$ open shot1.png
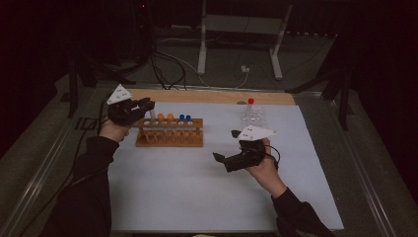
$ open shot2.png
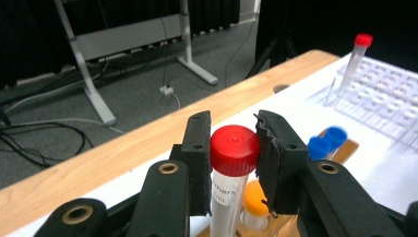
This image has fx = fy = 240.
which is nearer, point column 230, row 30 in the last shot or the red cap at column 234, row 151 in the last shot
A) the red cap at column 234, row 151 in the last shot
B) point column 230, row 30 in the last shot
A) the red cap at column 234, row 151 in the last shot

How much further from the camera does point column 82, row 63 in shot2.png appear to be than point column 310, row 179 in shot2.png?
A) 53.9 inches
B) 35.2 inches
A) 53.9 inches

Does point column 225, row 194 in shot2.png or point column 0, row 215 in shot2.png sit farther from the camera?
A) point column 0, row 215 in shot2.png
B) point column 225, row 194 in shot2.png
A) point column 0, row 215 in shot2.png

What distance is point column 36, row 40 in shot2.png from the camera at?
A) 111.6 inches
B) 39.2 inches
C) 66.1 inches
C) 66.1 inches

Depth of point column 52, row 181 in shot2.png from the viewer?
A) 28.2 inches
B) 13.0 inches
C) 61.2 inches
B) 13.0 inches

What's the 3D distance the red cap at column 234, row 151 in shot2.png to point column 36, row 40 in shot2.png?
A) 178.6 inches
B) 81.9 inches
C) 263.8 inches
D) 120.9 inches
B) 81.9 inches

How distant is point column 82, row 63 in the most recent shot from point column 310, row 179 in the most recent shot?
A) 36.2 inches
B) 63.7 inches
B) 63.7 inches

